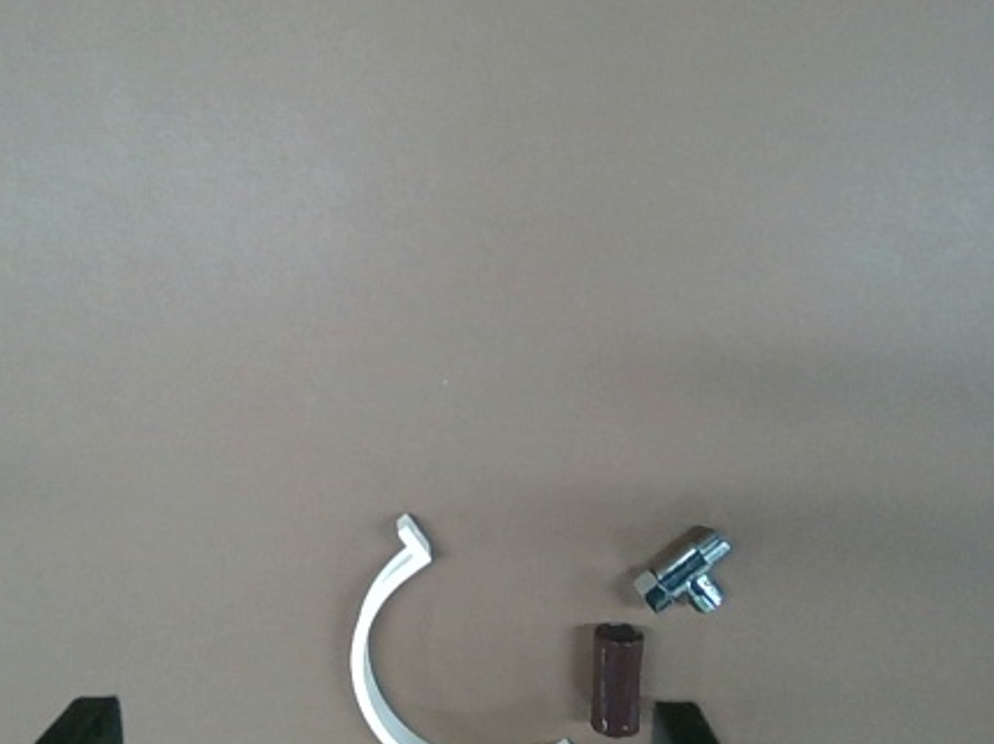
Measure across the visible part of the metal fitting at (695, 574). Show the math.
True size ≈ 5.5 cm
Opposite edges: (660, 610), (727, 543)
Size in the image = √((727 − 660)² + (610 − 543)²) = 95 px
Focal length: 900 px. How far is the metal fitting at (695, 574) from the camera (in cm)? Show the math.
Distance = focal length × true size ÷ size in the image = 900 × 5.5 ÷ 95 = 52.1 cm
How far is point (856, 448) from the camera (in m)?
0.53
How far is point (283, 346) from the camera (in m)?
0.53
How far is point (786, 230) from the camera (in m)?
0.51
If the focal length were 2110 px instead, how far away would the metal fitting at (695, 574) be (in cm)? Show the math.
Distance = focal length × true size ÷ size in the image = 2110 × 5.5 ÷ 95 = 122.2 cm
